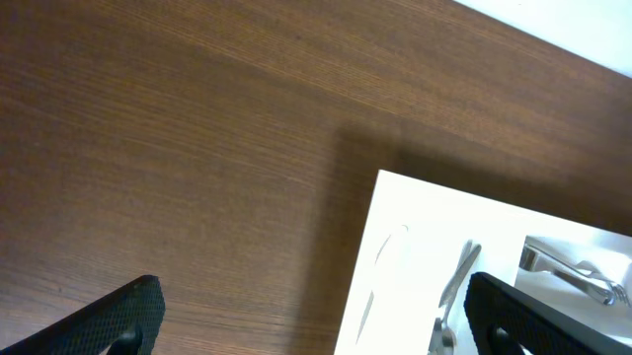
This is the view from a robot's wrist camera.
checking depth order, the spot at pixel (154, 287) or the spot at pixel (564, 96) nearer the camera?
the spot at pixel (154, 287)
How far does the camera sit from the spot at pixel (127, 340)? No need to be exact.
about 0.08 m
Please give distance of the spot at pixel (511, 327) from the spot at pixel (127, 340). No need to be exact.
about 0.09 m
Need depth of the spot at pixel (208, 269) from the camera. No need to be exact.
about 0.32 m
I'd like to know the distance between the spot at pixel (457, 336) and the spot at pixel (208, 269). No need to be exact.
about 0.29 m
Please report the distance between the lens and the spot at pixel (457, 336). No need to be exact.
about 0.37 m
